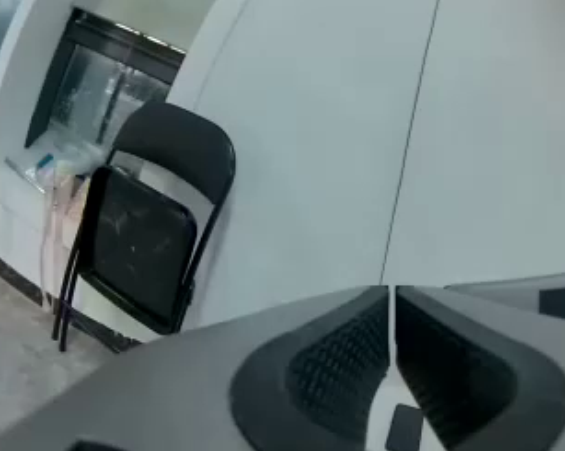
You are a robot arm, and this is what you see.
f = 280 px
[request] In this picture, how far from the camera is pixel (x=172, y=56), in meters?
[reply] 1.102
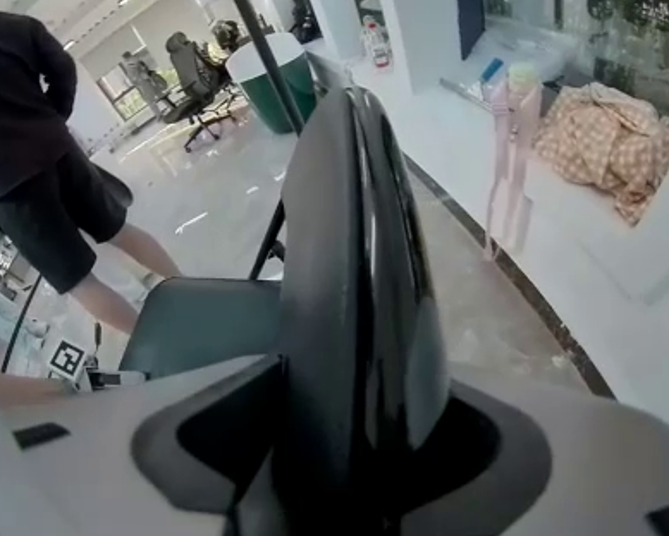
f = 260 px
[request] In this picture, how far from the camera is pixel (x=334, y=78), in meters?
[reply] 1.598
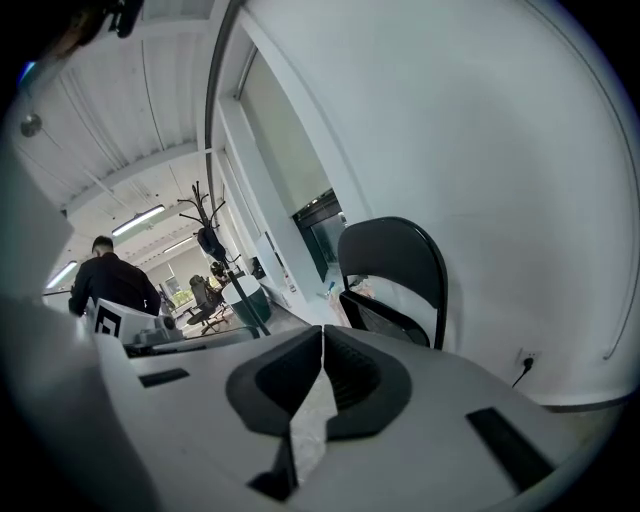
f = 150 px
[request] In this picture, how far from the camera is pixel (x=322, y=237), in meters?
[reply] 1.409
